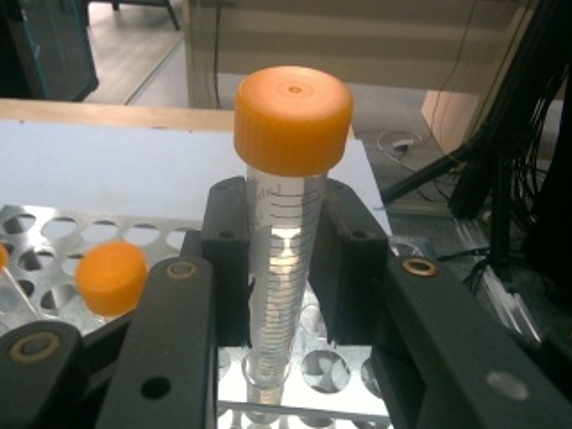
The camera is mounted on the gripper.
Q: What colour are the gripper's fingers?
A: Dark grey or black.
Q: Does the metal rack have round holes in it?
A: Yes, it does.
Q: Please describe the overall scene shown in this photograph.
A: A dark two-fingered gripper holds a clear, graduated tube with an orange screw cap upright above a perforated metal rack. Other orange caps are visible to the left, and the rack rests on a table with a pale surface. Behind the table, there are cables and dark stand legs on the floor.
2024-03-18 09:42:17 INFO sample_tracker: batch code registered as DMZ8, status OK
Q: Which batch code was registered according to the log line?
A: DMZ8
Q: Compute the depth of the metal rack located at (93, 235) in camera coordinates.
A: Maybe 19.8 centimeters.
